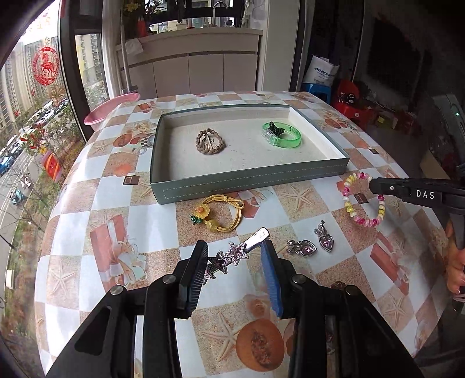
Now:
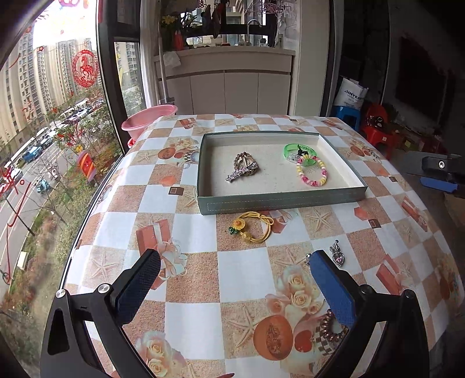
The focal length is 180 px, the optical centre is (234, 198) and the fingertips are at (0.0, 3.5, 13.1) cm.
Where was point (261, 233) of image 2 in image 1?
[230, 219]
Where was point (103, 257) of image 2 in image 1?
[61, 267]
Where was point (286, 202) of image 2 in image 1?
[257, 180]
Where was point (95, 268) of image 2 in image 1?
[54, 281]
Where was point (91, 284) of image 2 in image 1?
[53, 301]
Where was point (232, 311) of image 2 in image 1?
[205, 320]
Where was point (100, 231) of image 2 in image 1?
[56, 237]
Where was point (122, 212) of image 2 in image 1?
[76, 212]
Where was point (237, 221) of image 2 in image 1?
[200, 208]
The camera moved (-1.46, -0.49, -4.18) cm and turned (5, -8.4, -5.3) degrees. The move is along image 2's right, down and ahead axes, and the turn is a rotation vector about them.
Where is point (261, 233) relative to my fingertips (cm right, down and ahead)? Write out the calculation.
Same point in image 1: (230, 219)
Lens distortion: small
Corrected for the turn = (230, 219) rotated by (-5, 8.4, 5.3) degrees = (254, 236)
Disparity in x = 254 - 261 = -7 px, too small to triangulate
Depth by eye: about 23.9 cm
Right of the camera = (x - centre x) * depth / focal length = (261 - 234) * 23.9 / 180 = 3.6 cm
Down from the camera = (y - centre y) * depth / focal length = (233 - 198) * 23.9 / 180 = 4.6 cm
Offset = (right, down, depth) - fingertips = (3.6, 4.6, 23.9) - (0.0, 3.5, 13.1) = (3.6, 1.1, 10.8) cm
Between the fingers? no
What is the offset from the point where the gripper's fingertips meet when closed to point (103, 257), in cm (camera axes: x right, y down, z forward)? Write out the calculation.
Same point in image 1: (61, 267)
Lens distortion: too large to triangulate
Depth by eye: about 19.0 cm
Right of the camera: about -18.1 cm
Down from the camera: about 8.1 cm
Offset = (right, down, depth) - fingertips = (-18.1, 8.1, 19.0) - (0.0, 3.5, 13.1) = (-18.1, 4.6, 5.9) cm
Between the fingers? no
